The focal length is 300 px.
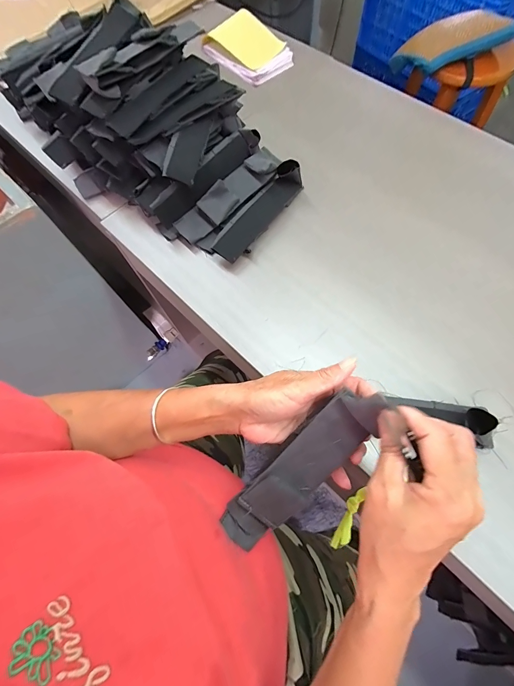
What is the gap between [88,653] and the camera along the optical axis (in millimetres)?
157

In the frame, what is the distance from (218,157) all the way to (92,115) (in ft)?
0.60

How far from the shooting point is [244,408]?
0.879ft

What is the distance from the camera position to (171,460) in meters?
0.34

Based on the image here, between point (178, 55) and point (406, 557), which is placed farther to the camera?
point (178, 55)

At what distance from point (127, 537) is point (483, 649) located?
92.3cm

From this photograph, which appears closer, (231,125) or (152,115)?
(152,115)

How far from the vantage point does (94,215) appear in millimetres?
545

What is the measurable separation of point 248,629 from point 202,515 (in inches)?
3.61

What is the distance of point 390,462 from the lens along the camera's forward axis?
0.21m

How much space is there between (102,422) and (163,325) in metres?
0.79

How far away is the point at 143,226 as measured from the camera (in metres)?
0.51

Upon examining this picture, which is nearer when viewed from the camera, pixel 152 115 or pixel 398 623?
pixel 398 623

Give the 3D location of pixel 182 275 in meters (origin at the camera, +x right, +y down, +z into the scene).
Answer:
(-0.115, -0.103, 0.469)

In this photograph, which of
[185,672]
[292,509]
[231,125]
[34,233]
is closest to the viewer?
[185,672]

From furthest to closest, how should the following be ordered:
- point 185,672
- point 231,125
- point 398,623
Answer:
point 231,125 > point 398,623 > point 185,672

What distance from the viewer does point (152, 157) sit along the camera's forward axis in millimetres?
446

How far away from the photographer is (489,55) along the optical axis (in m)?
0.84

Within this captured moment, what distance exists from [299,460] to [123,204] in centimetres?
49.2

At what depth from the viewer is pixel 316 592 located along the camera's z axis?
393 millimetres

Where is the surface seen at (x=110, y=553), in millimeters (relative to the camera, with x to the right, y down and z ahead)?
(-91, 131, 190)

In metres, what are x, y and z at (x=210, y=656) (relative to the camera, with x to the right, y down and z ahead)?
(-0.030, 0.201, 0.196)

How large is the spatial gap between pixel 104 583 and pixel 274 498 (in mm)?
141
